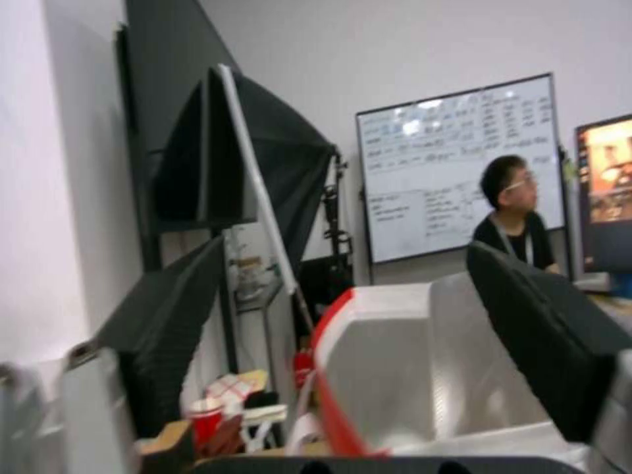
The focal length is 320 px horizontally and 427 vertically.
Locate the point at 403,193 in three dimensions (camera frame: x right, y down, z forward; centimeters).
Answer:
(65.6, -24.5, 243.2)

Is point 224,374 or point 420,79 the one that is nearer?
point 224,374

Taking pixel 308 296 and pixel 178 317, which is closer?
pixel 178 317

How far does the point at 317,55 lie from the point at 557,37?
6.152 ft

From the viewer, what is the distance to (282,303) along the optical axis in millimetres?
2356

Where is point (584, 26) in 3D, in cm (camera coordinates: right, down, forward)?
(206.2, -121.7, 244.2)

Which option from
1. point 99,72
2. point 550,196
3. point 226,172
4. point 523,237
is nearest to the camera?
point 99,72

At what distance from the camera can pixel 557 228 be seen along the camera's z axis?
2404mm

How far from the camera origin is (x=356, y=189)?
8.541 feet

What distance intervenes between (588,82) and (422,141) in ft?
4.45

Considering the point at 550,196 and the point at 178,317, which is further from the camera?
the point at 550,196

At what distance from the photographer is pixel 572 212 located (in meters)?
2.41

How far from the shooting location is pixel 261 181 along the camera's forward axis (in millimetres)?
1178

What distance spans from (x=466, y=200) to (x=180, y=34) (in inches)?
84.30

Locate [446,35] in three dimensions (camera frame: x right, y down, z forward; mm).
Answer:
(1029, -1198, 2520)

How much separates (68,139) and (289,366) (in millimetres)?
1977

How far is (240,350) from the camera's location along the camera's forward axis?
1.47 metres

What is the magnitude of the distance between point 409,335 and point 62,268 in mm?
758

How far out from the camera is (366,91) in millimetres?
2580

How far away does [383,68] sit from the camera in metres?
2.56

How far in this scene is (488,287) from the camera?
11.3 centimetres

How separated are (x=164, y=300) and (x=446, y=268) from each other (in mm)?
2763

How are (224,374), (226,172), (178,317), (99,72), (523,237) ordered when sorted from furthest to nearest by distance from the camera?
1. (523,237)
2. (224,374)
3. (226,172)
4. (99,72)
5. (178,317)
